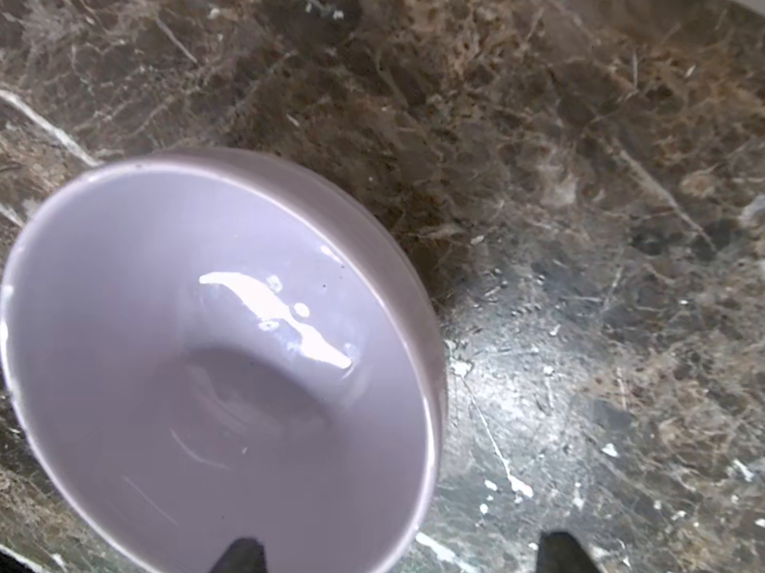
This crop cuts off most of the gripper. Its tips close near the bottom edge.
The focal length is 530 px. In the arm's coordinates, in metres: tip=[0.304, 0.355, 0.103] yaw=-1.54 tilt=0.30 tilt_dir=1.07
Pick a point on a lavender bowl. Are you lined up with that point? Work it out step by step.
Lavender bowl: at (213, 368)
Going straight down, the gripper lands at: (426, 476)
Error right in the picture ≈ -0.082 m
Error up in the picture ≈ -0.008 m (as if seen from straight overhead; perspective puts the point's pixel above the landing spot)
Picture right, in the arm's axes = (cos(yaw), sin(yaw)) = (cos(-1.54), sin(-1.54)) = (0.031, -1.000)
Picture up, in the arm's axes = (-sin(yaw), cos(yaw)) = (1.000, 0.031)
Move = error right × picture right + error up × picture up = -0.082 × (0.031, -1.000) + (-0.008) × (1.000, 0.031) = (-0.011, 0.082) m
Target = tip + move = (0.304, 0.355) + (-0.011, 0.082) = (0.293, 0.437) m
Length of the move = √((-0.011)² + 0.082²) = 0.083 m
Lined up (within 0.02 m)? 0.083 ≥ 0.02, so no
